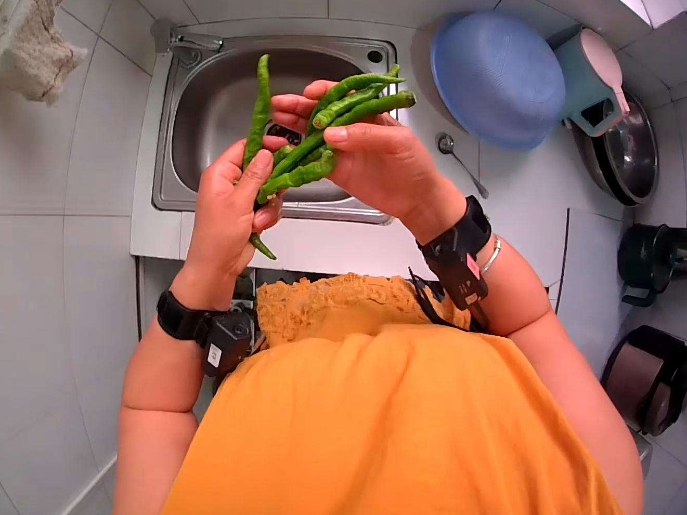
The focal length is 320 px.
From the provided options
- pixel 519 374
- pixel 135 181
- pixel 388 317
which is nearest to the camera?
pixel 519 374

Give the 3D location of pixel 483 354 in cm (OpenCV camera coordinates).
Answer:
(11.4, 7.7, 23.0)

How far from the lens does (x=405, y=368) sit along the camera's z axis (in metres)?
0.223

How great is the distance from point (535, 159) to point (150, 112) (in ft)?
2.832

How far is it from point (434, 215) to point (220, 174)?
0.601 ft

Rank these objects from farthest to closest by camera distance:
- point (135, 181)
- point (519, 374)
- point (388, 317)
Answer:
point (135, 181)
point (388, 317)
point (519, 374)

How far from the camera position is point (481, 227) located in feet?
0.872

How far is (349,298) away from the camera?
40.2 cm

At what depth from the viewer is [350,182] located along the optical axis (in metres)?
0.270

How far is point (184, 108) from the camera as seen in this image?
61.4cm

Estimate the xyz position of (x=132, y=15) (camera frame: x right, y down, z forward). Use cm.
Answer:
(-39.3, -48.5, 38.7)

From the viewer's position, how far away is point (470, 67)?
0.424m

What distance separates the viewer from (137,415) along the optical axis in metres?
0.246

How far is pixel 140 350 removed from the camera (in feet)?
0.841

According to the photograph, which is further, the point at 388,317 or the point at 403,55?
the point at 403,55

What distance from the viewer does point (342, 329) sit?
0.343 metres

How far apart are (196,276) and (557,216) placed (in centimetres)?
74.2

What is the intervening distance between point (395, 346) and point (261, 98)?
0.762 feet

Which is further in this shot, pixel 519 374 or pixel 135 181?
pixel 135 181

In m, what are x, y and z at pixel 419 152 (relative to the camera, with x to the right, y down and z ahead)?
(0.058, -0.077, 0.224)

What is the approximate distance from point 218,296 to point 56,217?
0.365 meters

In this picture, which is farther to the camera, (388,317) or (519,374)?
(388,317)

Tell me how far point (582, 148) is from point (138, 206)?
104.6cm
